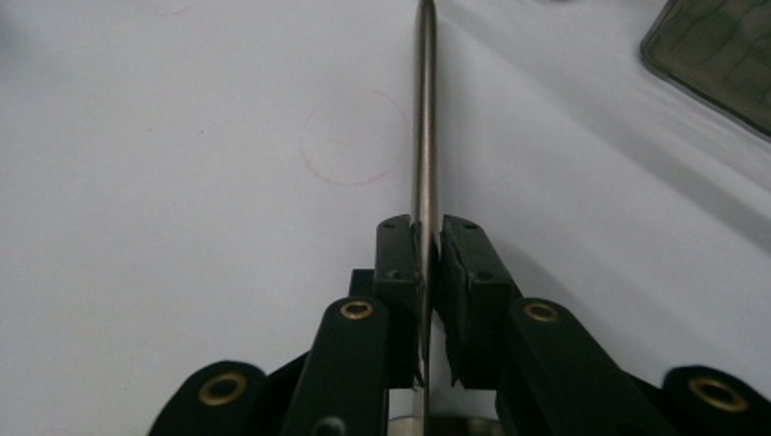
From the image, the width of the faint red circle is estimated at 1.5 inches.
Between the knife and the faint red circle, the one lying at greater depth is the faint red circle.
